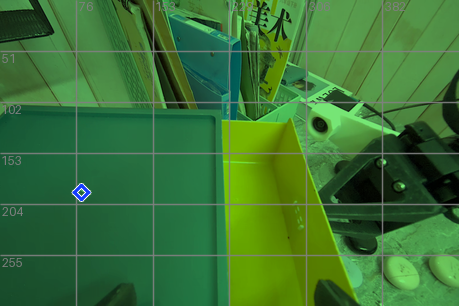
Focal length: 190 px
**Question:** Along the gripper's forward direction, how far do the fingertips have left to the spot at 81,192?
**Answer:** about 5.8cm

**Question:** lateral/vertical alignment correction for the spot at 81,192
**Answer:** 10.3cm left; 1.6cm up

